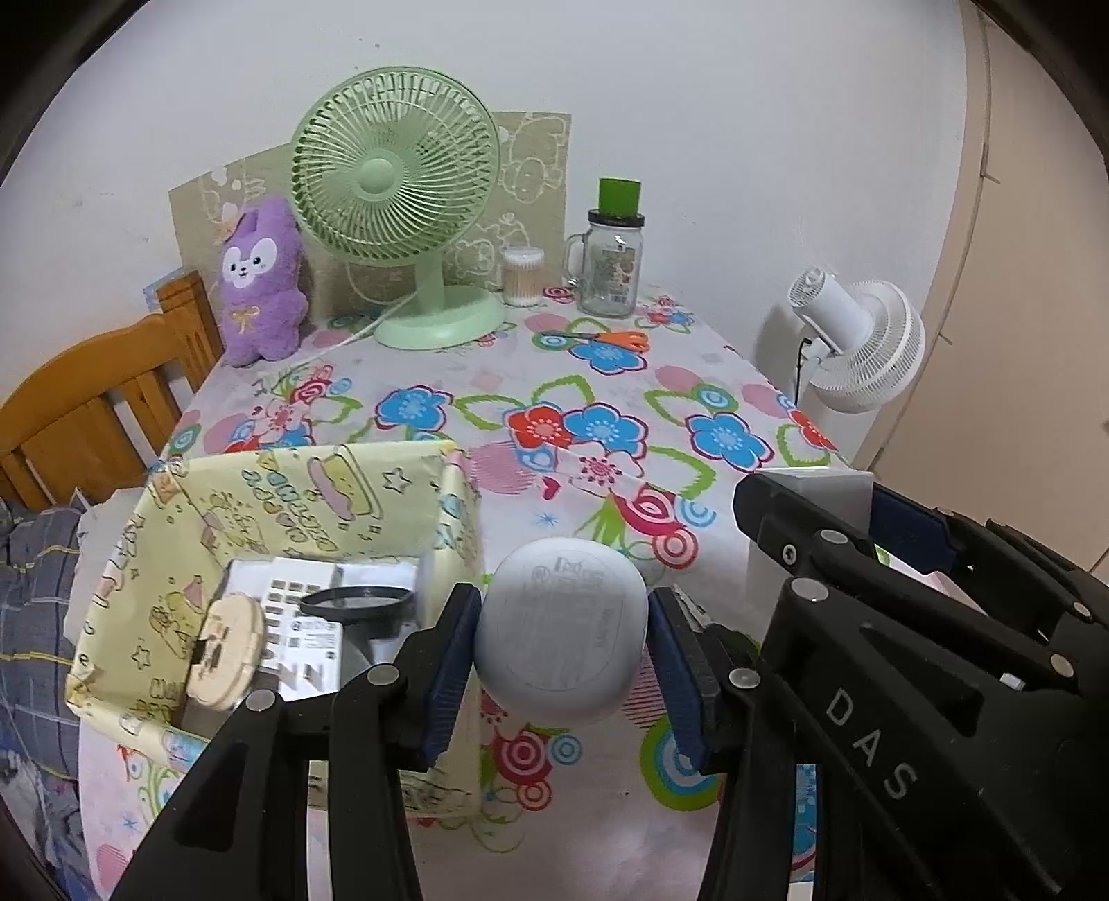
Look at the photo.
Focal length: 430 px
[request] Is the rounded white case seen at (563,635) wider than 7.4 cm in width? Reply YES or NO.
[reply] NO.
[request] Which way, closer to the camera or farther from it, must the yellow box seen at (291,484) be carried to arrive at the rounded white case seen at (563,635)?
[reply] Closer.
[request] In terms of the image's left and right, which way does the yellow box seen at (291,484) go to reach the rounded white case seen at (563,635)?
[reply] Right.
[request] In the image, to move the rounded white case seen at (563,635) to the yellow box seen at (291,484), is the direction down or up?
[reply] Up.
